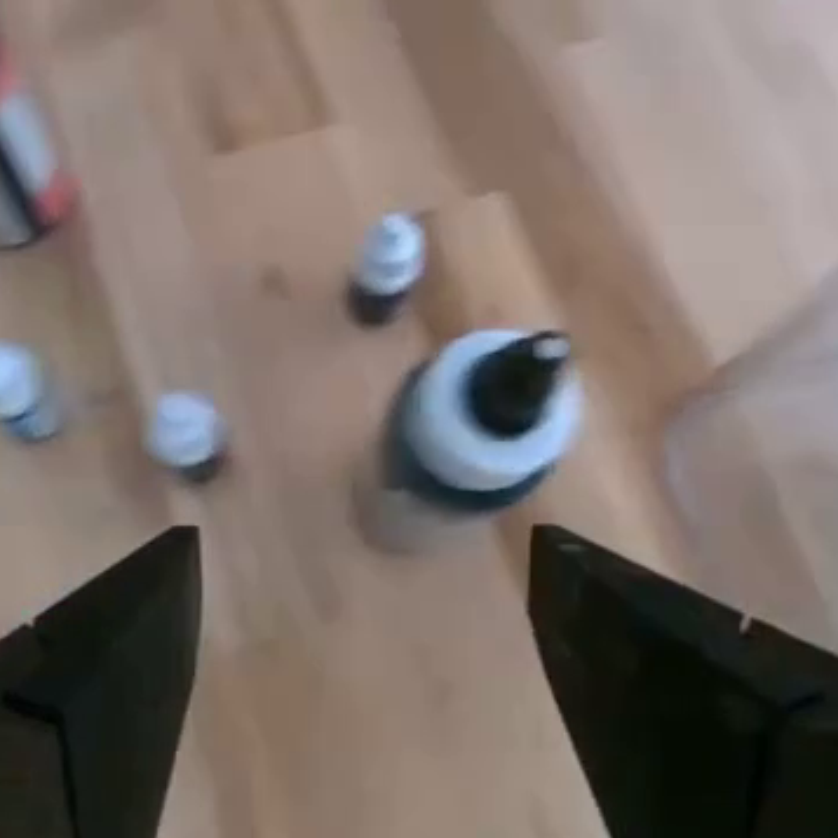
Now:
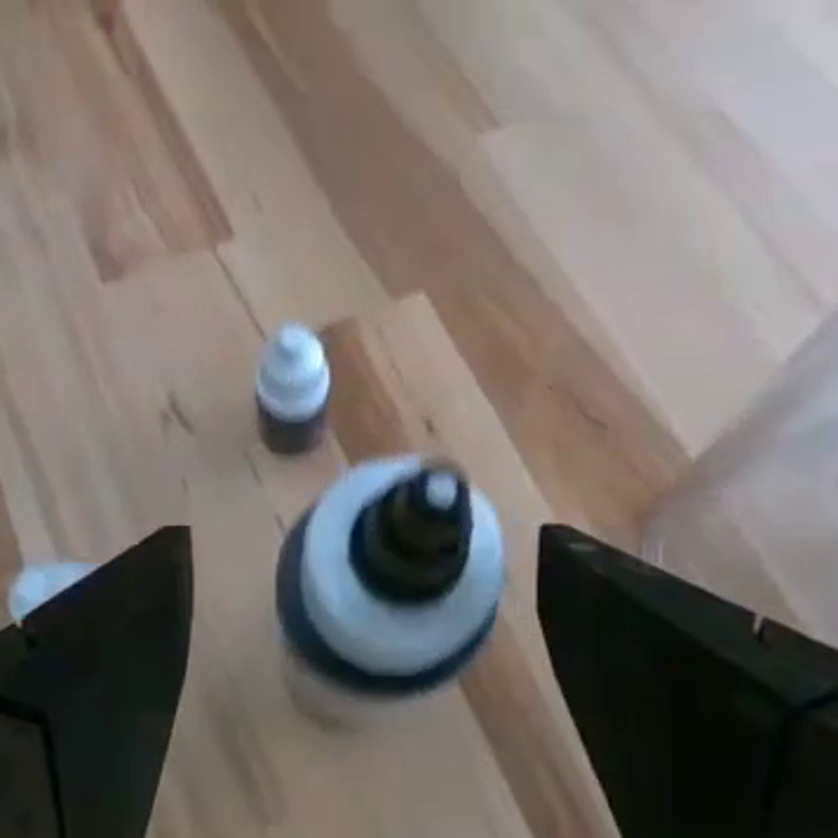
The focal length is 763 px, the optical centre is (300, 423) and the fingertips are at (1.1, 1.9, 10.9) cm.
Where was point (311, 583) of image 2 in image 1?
[418, 413]
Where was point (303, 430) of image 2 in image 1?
[386, 305]
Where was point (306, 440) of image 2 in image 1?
[387, 313]
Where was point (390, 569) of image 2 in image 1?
[496, 405]
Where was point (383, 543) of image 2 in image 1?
[496, 383]
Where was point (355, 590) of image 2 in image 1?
[458, 420]
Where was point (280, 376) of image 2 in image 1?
[378, 256]
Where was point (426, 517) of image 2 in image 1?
[535, 364]
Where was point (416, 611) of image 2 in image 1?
[508, 440]
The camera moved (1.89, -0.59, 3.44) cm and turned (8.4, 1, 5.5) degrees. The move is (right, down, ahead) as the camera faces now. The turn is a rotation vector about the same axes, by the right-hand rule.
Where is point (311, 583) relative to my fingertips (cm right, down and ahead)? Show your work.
Same point in image 1: (418, 413)
Lens distortion: small
Without the rotation = (418, 413) rotated by (-8.4, -1, -5.5) degrees = (409, 514)
Parallax in x = 409 - 311 = 98 px
Pixels from centre = 409 - 300 = 109 px
Depth = (focal length · move right - pixels from centre · move ahead) / parallax = (763 · 1.89 - 109 · 3.44) / 98 = (1442.07 - 374.96) / 98 = 1067.11 / 98 = 10.9 cm
Right of the camera = (x - centre x) · depth / focal length = (311 - 300) · 10.9 / 763 = 0.2 cm
Down from the camera = (y - centre y) · depth / focal length = (583 - 423) · 10.9 / 763 = 2.3 cm
From the fingertips = (right, down, depth) - fingertips = (0.2, 2.3, 10.9) - (1.1, 1.9, 10.9) = (-0.9, 0.4, 0.0) cm
Would the fingertips close on that exact spot? yes
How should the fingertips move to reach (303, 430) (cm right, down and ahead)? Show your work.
Same point in image 1: (386, 305)
Lens distortion: small
Without the rotation = (386, 305) rotated by (-8.4, -1, -5.5) degrees = (365, 411)
Parallax in x = 365 - 303 = 62 px
Pixels from centre = 365 - 300 = 65 px
Depth = (focal length · move right - pixels from centre · move ahead) / parallax = (763 · 1.89 - 65 · 3.44) / 62 = (1442.07 - 223.6) / 62 = 1218.47 / 62 = 19.7 cm
Right of the camera = (x - centre x) · depth / focal length = (303 - 300) · 19.7 / 763 = 0.1 cm
Down from the camera = (y - centre y) · depth / focal length = (430 - 423) · 19.7 / 763 = 0.2 cm
From the fingertips = (right, down, depth) - fingertips = (0.1, 0.2, 19.7) - (1.1, 1.9, 10.9) = (-1.0, -1.7, 8.8) cm
Would the fingertips close on that exact spot? no
